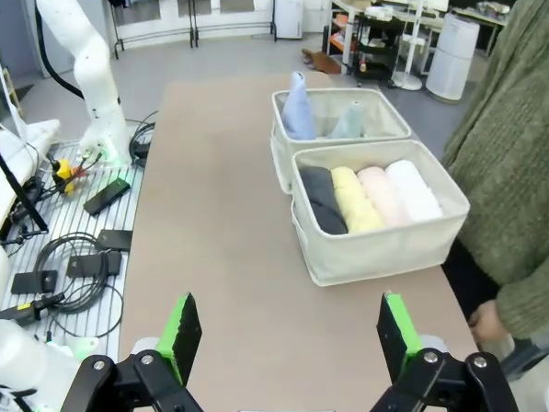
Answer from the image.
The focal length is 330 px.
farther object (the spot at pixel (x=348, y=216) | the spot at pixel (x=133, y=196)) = spot at pixel (x=133, y=196)
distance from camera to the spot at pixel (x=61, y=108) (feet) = 9.2
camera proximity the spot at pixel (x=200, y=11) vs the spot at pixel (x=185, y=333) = spot at pixel (x=185, y=333)
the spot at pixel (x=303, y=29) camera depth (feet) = 13.5
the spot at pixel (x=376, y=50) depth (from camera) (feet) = 9.2
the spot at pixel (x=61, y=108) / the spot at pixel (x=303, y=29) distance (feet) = 10.5
